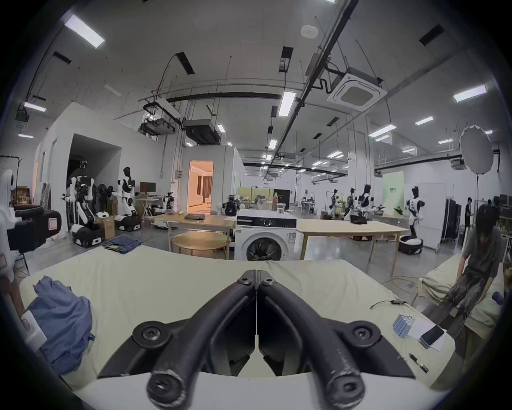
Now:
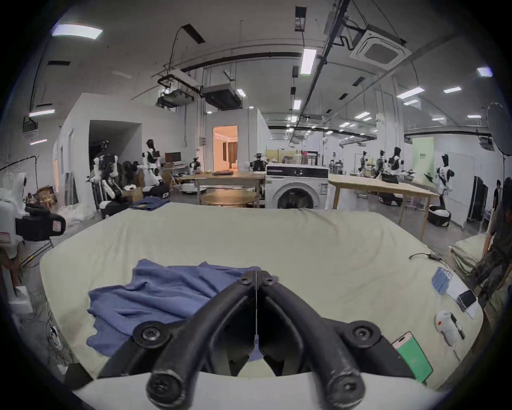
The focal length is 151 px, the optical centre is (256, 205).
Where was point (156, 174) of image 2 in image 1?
[129, 204]
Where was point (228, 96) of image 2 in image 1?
[208, 132]
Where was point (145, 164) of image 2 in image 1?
[119, 192]
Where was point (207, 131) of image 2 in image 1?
[184, 165]
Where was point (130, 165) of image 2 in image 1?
[105, 189]
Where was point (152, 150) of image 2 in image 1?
[128, 178]
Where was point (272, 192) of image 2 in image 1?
[241, 240]
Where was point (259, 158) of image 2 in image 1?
[231, 200]
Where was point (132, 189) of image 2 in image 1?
[104, 217]
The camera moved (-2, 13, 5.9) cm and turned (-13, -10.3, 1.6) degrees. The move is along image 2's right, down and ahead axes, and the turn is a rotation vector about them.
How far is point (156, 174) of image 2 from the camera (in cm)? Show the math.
Same point in image 1: (129, 204)
Lens distortion: too large to triangulate
Depth by eye ≈ 329.0 cm
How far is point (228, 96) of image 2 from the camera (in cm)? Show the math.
Same point in image 1: (208, 132)
Lens distortion: too large to triangulate
Depth by eye ≈ 444.7 cm
